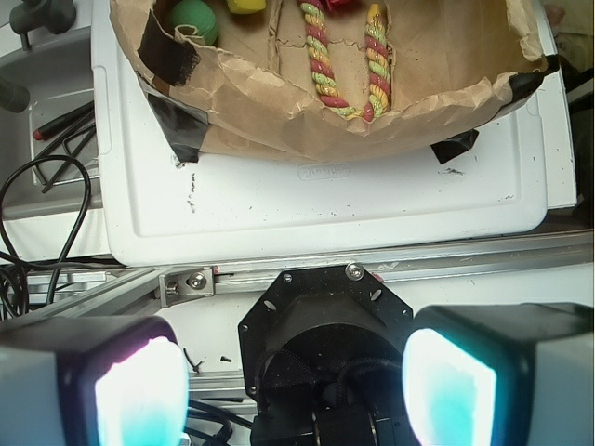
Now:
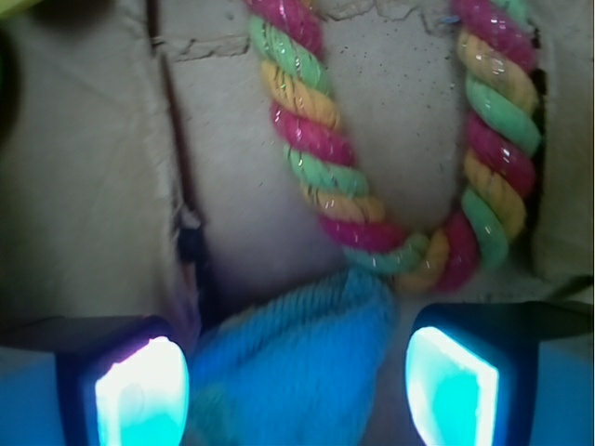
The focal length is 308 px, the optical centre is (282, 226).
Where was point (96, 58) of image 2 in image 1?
[253, 39]
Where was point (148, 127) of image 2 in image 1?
[268, 62]
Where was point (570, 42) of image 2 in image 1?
[403, 54]
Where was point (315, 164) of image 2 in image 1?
[323, 76]
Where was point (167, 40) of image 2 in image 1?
[280, 39]
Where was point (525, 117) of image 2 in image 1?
[384, 70]
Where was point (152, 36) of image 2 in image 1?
[276, 36]
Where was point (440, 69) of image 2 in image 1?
[362, 60]
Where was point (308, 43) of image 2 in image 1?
[324, 44]
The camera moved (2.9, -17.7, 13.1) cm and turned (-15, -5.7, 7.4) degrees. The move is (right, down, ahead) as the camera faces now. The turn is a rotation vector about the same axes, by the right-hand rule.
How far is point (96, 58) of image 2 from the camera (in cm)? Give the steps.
Match in image 1: (253, 39)
Lens distortion: too large to triangulate
Estimated depth: about 8.6 cm
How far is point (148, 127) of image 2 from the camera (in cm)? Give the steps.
Match in image 1: (268, 62)
Lens distortion: small
Corrected for the turn = (268, 62) rotated by (15, 5.7, -7.4) degrees = (268, -58)
Disparity in y = -58 - 127 = -185 px
Pixels from centre = -58 - 226 = -284 px
Depth = (focal length * move down - pixels from centre * move ahead) / disparity = (308 * (-17.7) - (-284) * 13.1) / (-185) = (-5451.6 - (-3720.4)) / (-185) = -1731.2 / (-185) = 9.4 cm
